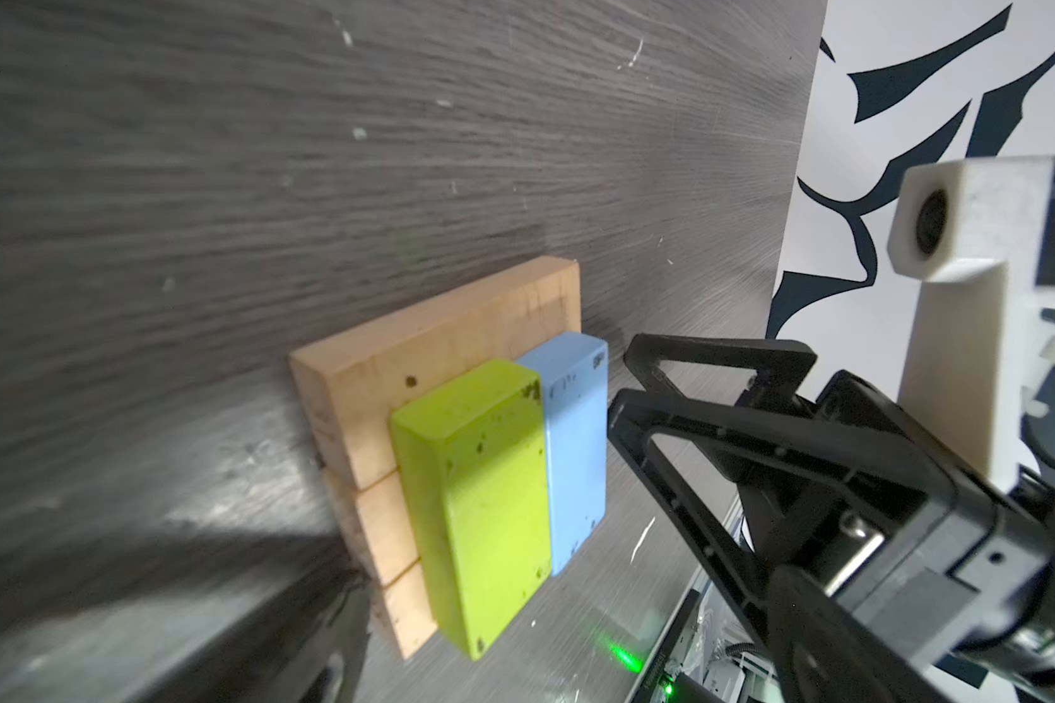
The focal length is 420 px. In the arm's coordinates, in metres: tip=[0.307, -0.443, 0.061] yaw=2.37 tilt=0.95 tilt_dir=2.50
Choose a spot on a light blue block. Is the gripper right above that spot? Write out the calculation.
Light blue block: pixel (575, 442)
Spot straight below the gripper: (512, 565)
Error right in the image ≈ 0.025 m
Error up in the image ≈ 0.020 m
Image right, in the arm's axes = (cos(yaw), sin(yaw)) = (cos(2.37), sin(2.37)) = (-0.717, 0.697)
Image up, in the arm's axes = (-sin(yaw), cos(yaw)) = (-0.697, -0.717)
Move = error right * image right + error up * image up = 0.025 * (-0.717, 0.697) + 0.020 * (-0.697, -0.717) = (-0.032, 0.003) m
Target = tip + move = (0.307, -0.443) + (-0.032, 0.003) = (0.275, -0.440) m
Length of the move = sqrt((-0.032)^2 + 0.003^2) = 0.032 m
Lined up (within 0.02 m)? 0.032 >= 0.02, so no
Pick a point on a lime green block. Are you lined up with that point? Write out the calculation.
Lime green block: pixel (473, 502)
Spot straight below the gripper: (512, 565)
Error right in the image ≈ -0.010 m
Error up in the image ≈ 0.023 m
Image right, in the arm's axes = (cos(yaw), sin(yaw)) = (cos(2.37), sin(2.37)) = (-0.717, 0.697)
Image up, in the arm's axes = (-sin(yaw), cos(yaw)) = (-0.697, -0.717)
Move = error right * image right + error up * image up = -0.010 * (-0.717, 0.697) + 0.023 * (-0.697, -0.717) = (-0.009, -0.023) m
Target = tip + move = (0.307, -0.443) + (-0.009, -0.023) = (0.298, -0.466) m
Length of the move = sqrt((-0.009)^2 + (-0.023)^2) = 0.025 m
Lined up (within 0.02 m)? 0.025 >= 0.02, so no
